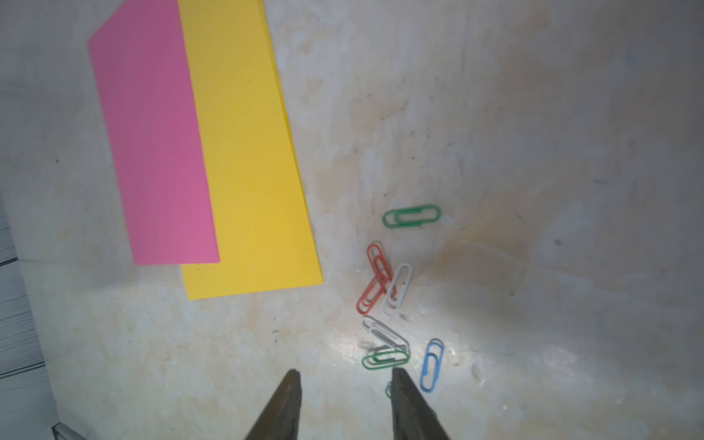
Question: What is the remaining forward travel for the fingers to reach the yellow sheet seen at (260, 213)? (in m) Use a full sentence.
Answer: Ignoring sideways offset, the yellow sheet seen at (260, 213) is ahead of the fingertips along the tool axis by 0.088 m.

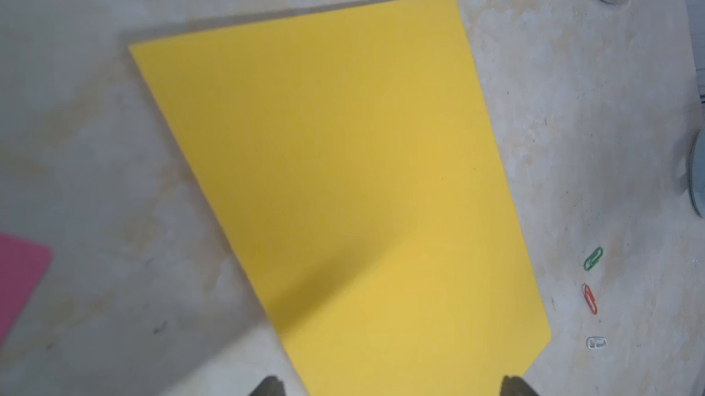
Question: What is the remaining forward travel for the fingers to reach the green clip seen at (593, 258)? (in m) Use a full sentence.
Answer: Ignoring sideways offset, the green clip seen at (593, 258) is ahead of the fingertips along the tool axis by 0.131 m.

